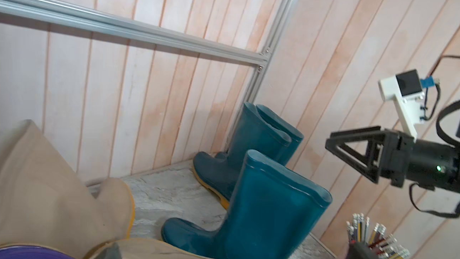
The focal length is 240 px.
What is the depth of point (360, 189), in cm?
71.2
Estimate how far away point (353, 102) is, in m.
0.706
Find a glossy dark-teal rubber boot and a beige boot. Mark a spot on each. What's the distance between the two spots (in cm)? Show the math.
Glossy dark-teal rubber boot: pixel (264, 133), depth ≈ 57.9 cm
Beige boot: pixel (25, 200), depth ≈ 26.6 cm
Gap across the image ≈ 31.1 cm
Depth gap = 57.9 − 26.6 = 31.3 cm
Total distance = √(gap across the image² + depth gap²) = √(31.1² + 31.3²) = 44.1 cm
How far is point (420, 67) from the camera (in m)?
0.607
